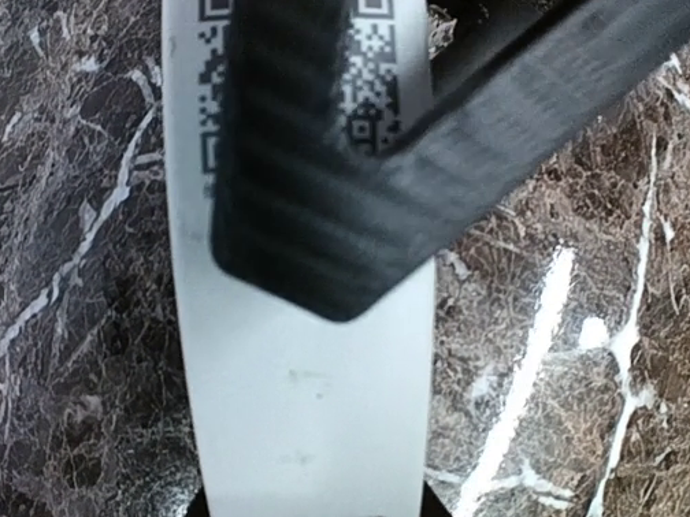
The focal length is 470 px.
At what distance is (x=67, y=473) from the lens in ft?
0.499

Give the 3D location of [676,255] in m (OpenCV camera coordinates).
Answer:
(0.153, -0.001, 0.180)

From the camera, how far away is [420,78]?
62 mm

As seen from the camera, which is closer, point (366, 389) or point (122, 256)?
point (366, 389)

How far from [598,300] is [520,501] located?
8.6cm

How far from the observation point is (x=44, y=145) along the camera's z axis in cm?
17.4

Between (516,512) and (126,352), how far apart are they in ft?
0.538

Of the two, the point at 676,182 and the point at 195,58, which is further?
the point at 676,182

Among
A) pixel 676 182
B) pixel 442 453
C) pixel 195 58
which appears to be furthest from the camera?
pixel 676 182

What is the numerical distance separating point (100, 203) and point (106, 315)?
4.6 centimetres

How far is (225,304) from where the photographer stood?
0.064m

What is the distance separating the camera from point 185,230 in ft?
0.203

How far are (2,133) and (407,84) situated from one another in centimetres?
20.6

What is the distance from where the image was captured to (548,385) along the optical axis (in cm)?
16.8

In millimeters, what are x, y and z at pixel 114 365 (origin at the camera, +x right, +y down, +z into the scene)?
(-87, 41, 161)

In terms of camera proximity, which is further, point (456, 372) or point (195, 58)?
point (456, 372)

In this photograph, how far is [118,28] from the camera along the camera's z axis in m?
0.185

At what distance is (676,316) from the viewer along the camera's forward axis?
0.175m

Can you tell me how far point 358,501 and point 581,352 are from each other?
0.440 ft

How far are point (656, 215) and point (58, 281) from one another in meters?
0.260

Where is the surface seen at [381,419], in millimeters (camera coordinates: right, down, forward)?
(6, 25, 71)

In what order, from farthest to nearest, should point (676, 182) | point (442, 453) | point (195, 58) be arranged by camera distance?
1. point (676, 182)
2. point (442, 453)
3. point (195, 58)

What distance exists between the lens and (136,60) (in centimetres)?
18.2
